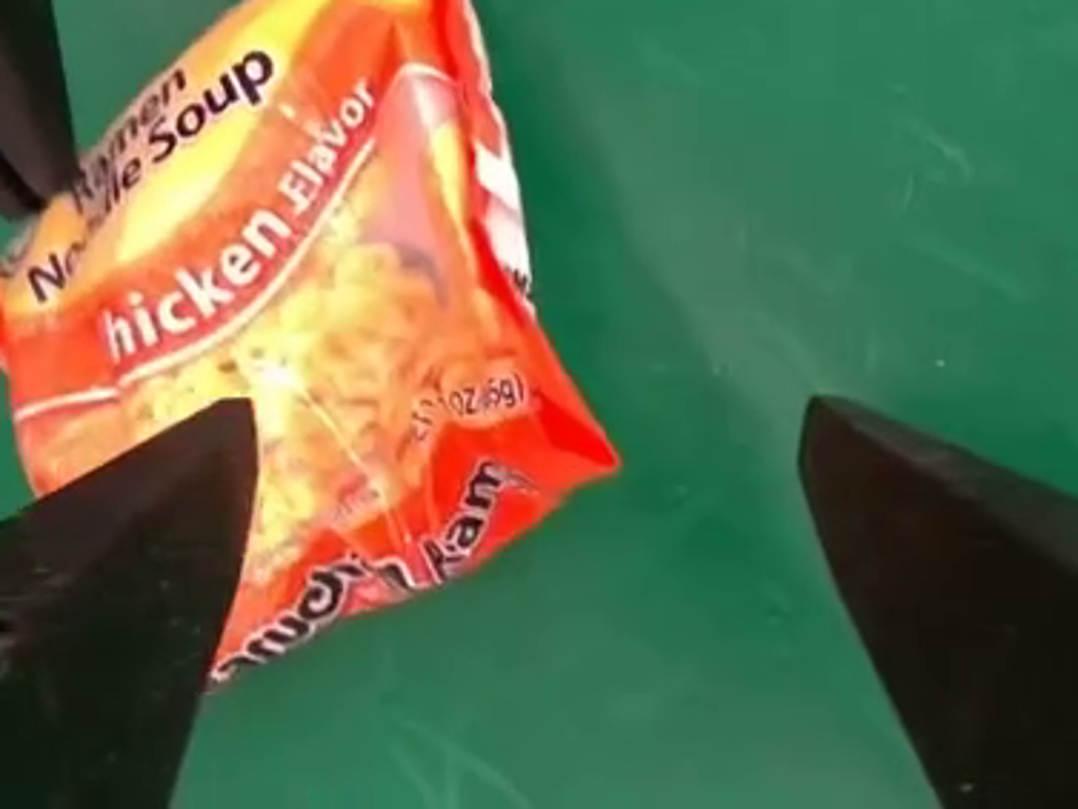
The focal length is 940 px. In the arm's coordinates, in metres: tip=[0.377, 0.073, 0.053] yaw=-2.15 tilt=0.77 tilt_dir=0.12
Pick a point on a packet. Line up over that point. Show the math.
Packet: at (270, 261)
Spot straight below the gripper: (690, 462)
Offset right in the picture ~ -0.054 m
Offset up in the picture ~ 0.032 m
Picture right, in the arm's axes = (cos(yaw), sin(yaw)) = (cos(-2.15), sin(-2.15)) = (-0.547, -0.837)
Picture up, in the arm's axes = (-sin(yaw), cos(yaw)) = (0.837, -0.547)
Move = offset right * picture right + offset up * picture up = -0.054 * (-0.547, -0.837) + 0.032 * (0.837, -0.547) = (0.056, 0.028) m
Target = tip + move = (0.377, 0.073) + (0.056, 0.028) = (0.433, 0.101) m
Distance to move = sqrt(0.056**2 + 0.028**2) = 0.063 m
Lined up already (within 0.02 m)? 0.063 >= 0.02, so no
